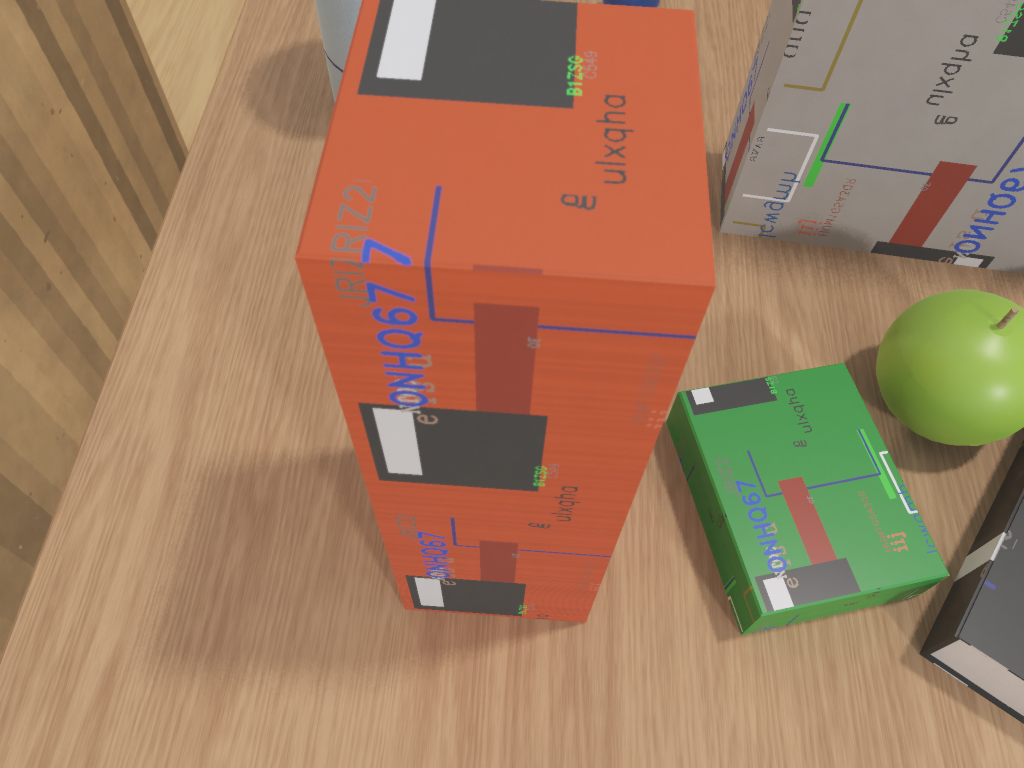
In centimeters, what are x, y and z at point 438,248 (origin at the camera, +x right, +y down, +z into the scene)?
(-1.2, -2.1, 12.9)

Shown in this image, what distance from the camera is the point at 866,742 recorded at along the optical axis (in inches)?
11.00

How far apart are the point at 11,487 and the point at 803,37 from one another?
869 millimetres

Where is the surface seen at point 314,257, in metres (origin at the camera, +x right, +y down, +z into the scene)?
(-0.031, -0.020, 0.128)

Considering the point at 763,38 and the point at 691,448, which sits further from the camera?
the point at 763,38

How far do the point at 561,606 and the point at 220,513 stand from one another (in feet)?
0.448

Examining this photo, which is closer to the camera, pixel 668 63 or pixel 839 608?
pixel 668 63

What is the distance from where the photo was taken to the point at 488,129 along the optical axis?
5.63 inches

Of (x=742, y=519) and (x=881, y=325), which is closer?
(x=742, y=519)

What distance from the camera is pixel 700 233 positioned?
0.132 metres

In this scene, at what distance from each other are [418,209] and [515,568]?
145 millimetres

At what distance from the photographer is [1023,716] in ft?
0.932

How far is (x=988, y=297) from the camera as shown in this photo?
0.311 metres

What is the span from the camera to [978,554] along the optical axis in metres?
0.302

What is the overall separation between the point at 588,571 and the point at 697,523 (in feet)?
0.282

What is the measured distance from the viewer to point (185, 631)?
293mm

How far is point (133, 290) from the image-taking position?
1091 millimetres
